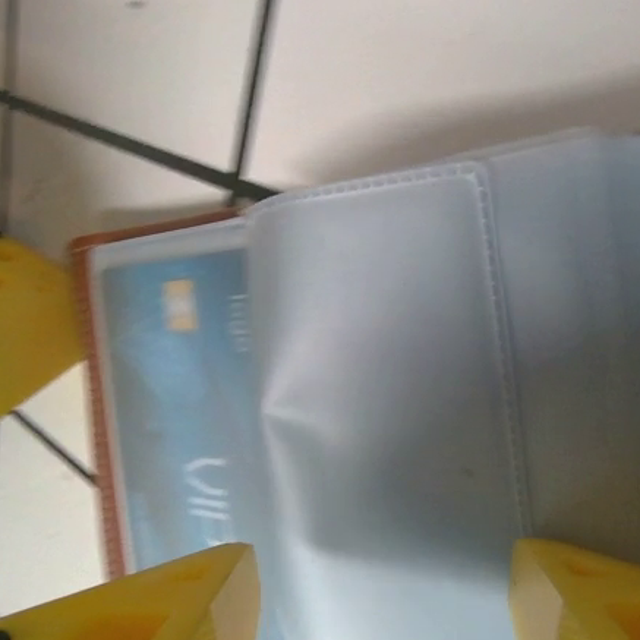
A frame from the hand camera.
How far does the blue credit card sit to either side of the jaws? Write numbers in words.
Forty-three millimetres to the left
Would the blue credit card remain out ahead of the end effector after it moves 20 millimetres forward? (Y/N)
Y
